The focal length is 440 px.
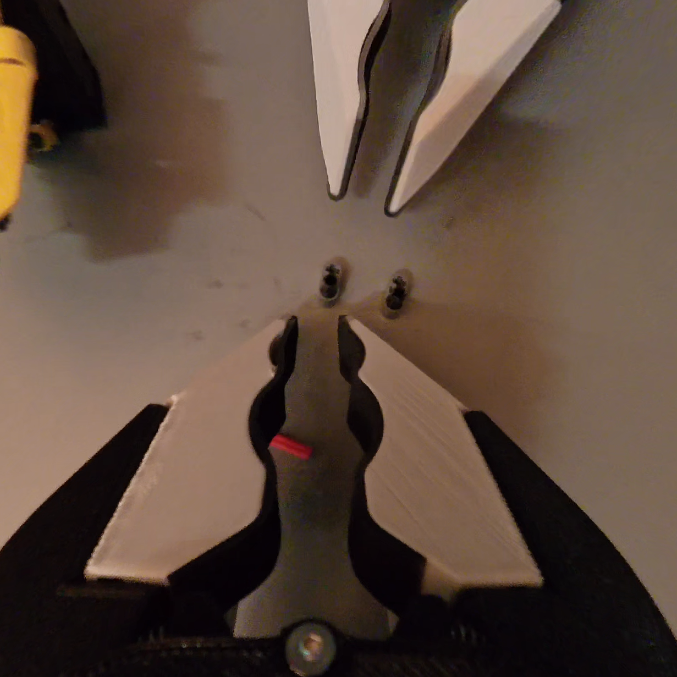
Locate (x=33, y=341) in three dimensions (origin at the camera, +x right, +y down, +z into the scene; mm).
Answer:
(-107, 2, 150)

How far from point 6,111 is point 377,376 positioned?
9.9cm

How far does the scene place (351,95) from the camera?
5.17 inches

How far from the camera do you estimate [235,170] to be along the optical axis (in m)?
0.180

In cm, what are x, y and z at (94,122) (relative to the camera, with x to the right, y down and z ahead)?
(-9.6, -8.3, 17.5)

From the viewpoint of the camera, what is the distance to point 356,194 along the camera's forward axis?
0.599 feet

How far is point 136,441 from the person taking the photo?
0.084m

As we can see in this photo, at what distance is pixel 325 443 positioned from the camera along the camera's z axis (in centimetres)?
15.1

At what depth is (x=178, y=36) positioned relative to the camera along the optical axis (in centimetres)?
19.7

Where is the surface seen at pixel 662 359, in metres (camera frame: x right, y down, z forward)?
(0.122, 0.009, 0.174)

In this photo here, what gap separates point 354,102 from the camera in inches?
5.18

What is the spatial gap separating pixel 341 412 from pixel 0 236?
14.1 cm

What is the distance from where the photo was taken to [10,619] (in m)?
0.054

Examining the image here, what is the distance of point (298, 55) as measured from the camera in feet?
0.658
